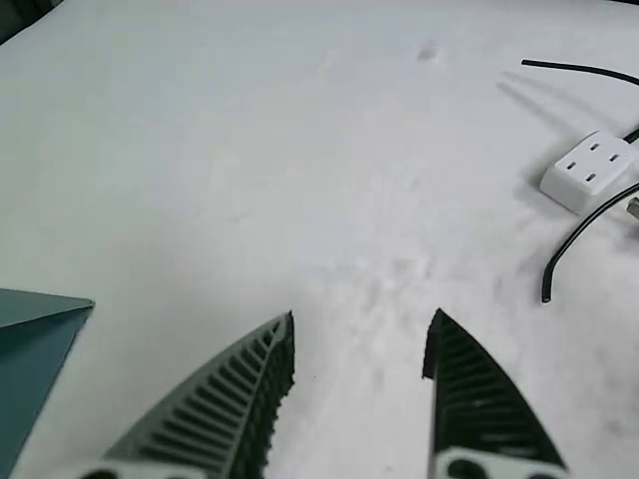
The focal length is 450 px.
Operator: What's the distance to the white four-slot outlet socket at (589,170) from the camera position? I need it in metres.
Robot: 0.244 metres
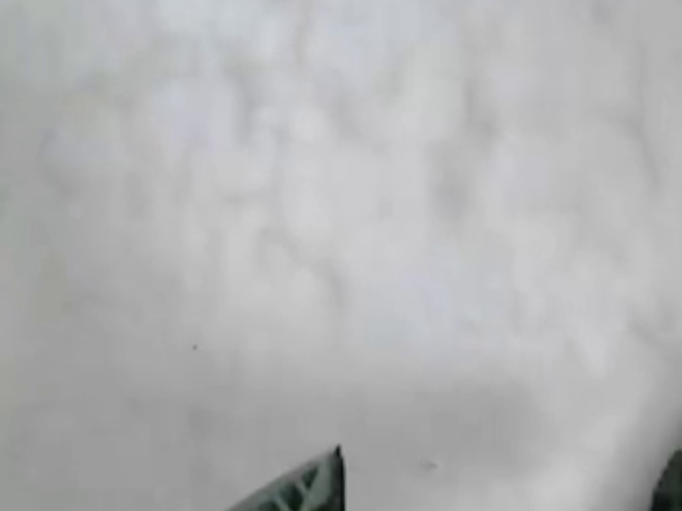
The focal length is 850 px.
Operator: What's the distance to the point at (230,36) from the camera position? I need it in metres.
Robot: 0.172 metres
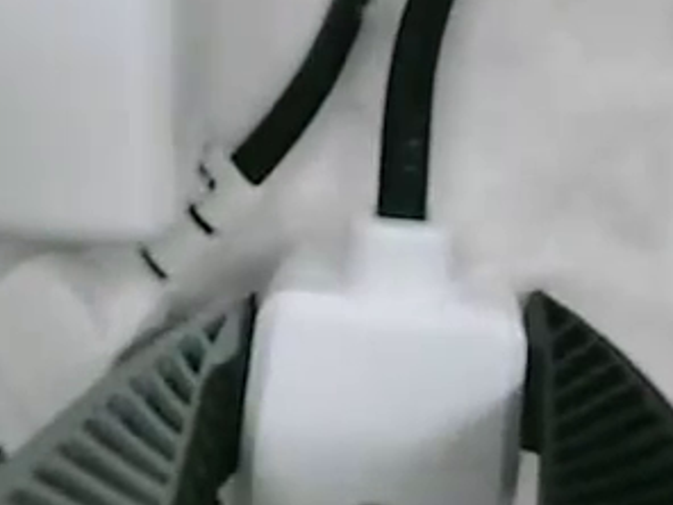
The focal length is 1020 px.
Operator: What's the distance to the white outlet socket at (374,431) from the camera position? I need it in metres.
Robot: 0.105 metres
